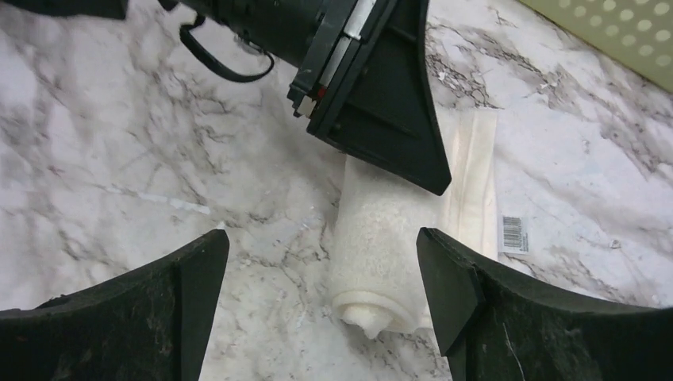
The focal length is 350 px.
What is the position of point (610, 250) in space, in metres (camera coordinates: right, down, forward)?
(0.195, 0.041, 0.244)

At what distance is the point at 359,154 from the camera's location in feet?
0.594

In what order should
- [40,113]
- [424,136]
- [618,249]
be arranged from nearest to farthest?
[424,136] < [618,249] < [40,113]

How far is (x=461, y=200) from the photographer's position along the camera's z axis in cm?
24.9

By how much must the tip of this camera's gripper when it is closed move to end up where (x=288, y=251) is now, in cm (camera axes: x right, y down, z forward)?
(-3.0, 2.4, 10.3)

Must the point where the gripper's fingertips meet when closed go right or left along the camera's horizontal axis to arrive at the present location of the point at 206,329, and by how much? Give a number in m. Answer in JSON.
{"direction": "left", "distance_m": 0.041}

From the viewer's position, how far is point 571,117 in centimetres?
28.1

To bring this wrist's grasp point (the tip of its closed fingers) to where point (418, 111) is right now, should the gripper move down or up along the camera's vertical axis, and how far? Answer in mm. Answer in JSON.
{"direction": "up", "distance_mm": 61}

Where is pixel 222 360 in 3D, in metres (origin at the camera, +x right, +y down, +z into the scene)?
(-0.078, 0.113, 0.229)

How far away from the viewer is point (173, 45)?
1.052 feet

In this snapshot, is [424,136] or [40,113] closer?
[424,136]

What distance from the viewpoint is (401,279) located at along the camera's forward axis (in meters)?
0.188

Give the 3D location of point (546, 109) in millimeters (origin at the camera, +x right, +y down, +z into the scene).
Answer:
(173, -69, 284)

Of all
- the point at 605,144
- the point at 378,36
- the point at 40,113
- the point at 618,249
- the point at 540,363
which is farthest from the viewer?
the point at 40,113

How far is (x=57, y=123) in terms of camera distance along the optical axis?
0.973ft

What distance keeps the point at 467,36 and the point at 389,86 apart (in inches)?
7.47

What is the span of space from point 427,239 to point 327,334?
13.2 centimetres

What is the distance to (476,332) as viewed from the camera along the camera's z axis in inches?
3.53

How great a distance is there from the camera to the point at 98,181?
0.908 ft

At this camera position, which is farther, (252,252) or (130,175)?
(130,175)

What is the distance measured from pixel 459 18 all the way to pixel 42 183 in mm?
390

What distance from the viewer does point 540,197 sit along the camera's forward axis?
259 mm

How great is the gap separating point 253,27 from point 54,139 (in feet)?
0.770

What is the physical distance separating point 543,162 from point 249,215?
0.233m

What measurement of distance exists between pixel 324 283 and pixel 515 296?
0.598 feet

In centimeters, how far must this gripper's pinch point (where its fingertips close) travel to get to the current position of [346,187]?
7.9

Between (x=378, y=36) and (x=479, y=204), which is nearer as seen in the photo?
(x=378, y=36)
